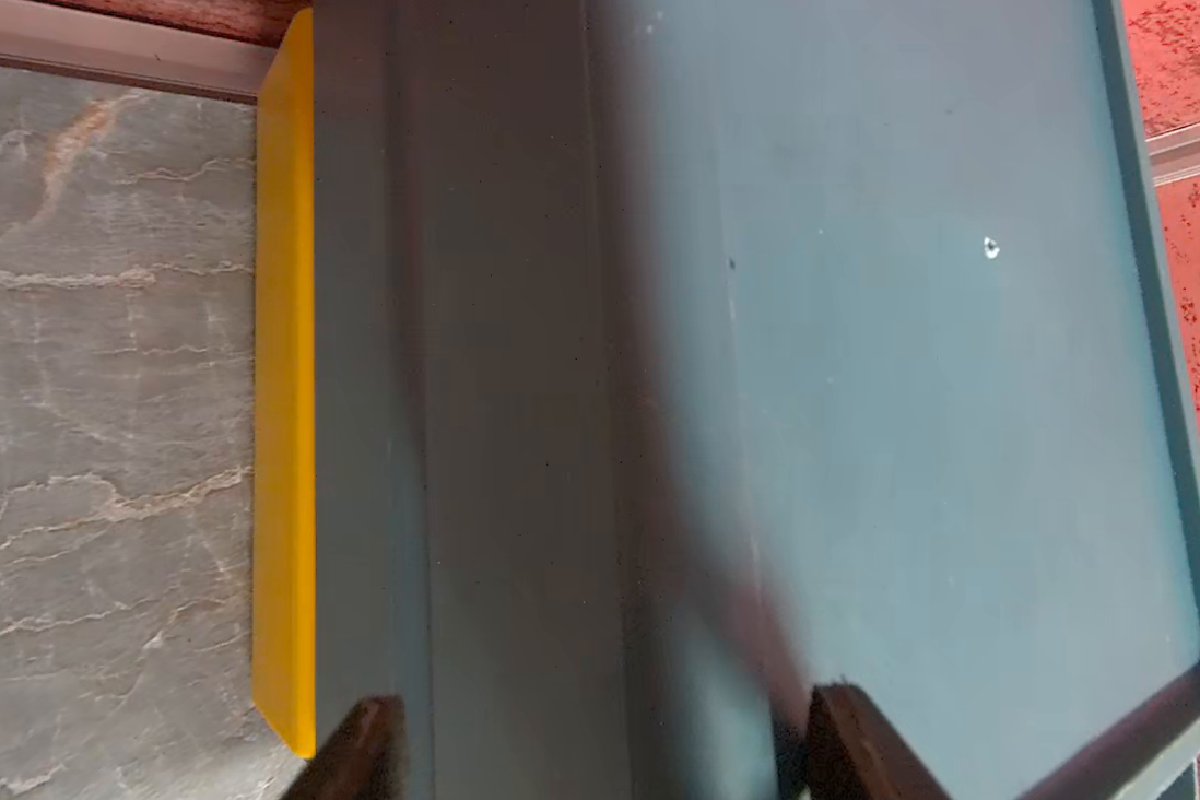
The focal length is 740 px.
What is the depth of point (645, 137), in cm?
9.3
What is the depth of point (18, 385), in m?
0.23
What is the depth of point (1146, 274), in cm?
19.4
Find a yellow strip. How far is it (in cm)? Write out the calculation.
Pixel: (283, 517)
Edge pixels: (282, 42), (284, 740)
Size in pixels = √((284 - 282)² + (740 - 42)²) = 698 px
Physical size ≈ 19.8 cm
Distance = focal length × physical size / size in pixels = 740 × 19.8 / 698 = 21.0 cm
